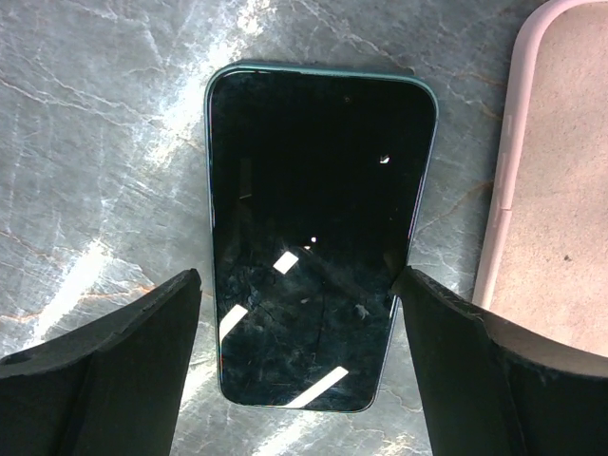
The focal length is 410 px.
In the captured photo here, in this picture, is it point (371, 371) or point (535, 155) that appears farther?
point (371, 371)

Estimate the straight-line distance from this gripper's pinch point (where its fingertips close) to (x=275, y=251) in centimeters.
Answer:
1.5

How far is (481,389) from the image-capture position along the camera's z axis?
8.4 cm

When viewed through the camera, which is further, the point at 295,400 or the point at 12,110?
the point at 295,400

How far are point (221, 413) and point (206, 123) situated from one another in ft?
0.469

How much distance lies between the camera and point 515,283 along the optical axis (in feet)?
0.514

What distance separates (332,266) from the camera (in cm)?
15.6

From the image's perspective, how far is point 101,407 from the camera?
0.076 m

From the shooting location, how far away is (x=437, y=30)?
123 millimetres

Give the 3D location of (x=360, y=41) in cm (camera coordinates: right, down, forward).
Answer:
(1.7, -5.7, 12.5)

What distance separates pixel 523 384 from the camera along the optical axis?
0.068 metres

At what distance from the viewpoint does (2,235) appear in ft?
0.526

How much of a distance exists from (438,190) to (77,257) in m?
0.142

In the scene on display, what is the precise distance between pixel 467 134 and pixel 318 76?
53mm

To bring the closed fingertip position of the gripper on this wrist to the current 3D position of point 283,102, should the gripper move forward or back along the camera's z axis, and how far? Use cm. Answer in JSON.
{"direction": "back", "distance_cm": 2.0}

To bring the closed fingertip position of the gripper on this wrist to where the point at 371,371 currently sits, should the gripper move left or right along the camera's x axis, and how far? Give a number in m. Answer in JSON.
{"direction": "right", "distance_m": 0.031}

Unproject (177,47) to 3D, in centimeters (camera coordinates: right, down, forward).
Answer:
(-4.0, -5.6, 12.8)

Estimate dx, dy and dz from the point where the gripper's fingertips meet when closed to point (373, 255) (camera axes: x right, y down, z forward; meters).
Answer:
(0.027, -0.009, 0.004)

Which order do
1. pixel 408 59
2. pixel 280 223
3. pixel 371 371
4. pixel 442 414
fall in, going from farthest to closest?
pixel 371 371
pixel 280 223
pixel 408 59
pixel 442 414

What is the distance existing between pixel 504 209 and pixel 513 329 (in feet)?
0.197

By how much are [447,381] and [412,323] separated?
0.033 m

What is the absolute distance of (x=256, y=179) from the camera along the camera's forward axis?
141mm

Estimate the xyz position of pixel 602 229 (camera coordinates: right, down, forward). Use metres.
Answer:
(0.109, 0.001, 0.148)

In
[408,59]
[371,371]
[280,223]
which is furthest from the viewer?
[371,371]

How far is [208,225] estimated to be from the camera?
0.155 meters

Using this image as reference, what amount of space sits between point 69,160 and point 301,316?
104 millimetres

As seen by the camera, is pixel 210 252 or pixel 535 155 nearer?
pixel 535 155
